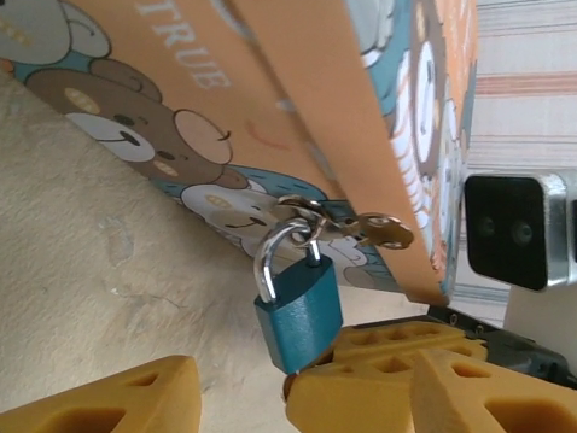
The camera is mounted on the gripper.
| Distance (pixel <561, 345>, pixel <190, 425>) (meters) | 0.14 |
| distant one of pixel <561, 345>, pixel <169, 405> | pixel <561, 345> |
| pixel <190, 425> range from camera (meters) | 0.09 |
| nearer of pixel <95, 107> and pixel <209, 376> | pixel <95, 107> |
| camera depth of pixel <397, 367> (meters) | 0.15 |
